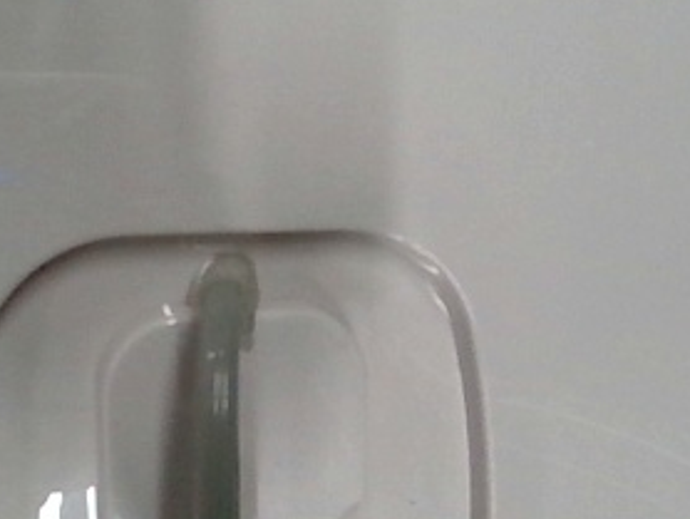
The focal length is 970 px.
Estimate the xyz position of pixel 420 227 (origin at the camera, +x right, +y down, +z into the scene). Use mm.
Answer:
(13, -6, 173)

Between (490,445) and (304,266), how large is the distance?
0.160 feet

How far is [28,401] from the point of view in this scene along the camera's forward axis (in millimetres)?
162

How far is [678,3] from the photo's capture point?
180 mm

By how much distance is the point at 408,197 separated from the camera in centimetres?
17.2

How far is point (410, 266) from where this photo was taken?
0.174 m

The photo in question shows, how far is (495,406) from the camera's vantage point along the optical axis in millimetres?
180

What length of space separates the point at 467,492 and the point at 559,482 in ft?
0.059

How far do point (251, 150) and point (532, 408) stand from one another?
7.1 centimetres

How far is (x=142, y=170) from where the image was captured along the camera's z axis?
15.9 centimetres

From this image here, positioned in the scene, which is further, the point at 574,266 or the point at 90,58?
the point at 574,266

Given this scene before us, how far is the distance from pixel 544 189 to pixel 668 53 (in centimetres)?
3.5

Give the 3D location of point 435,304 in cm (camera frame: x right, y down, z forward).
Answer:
(1.6, 0.8, 17.6)

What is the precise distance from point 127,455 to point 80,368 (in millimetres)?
17

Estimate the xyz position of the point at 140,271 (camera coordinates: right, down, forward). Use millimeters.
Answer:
(-35, 2, 163)

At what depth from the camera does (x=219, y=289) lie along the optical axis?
0.529ft

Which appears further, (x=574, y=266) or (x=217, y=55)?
(x=574, y=266)

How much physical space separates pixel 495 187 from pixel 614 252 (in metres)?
0.027

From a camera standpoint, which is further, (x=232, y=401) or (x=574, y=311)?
(x=574, y=311)

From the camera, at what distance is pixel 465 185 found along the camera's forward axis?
0.572 ft

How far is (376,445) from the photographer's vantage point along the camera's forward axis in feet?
0.581
